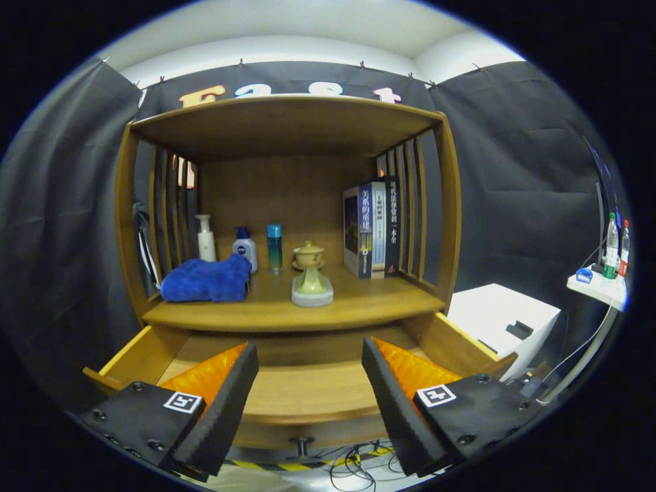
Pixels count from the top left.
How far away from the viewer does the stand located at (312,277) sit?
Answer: 39.8 centimetres
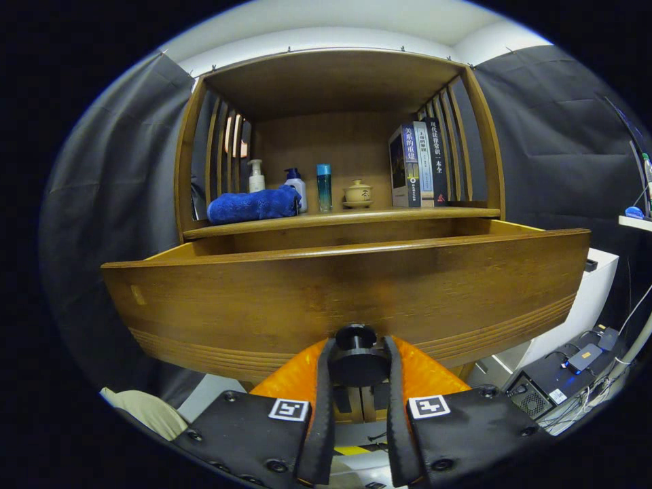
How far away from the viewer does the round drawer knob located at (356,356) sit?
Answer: 10.4 centimetres
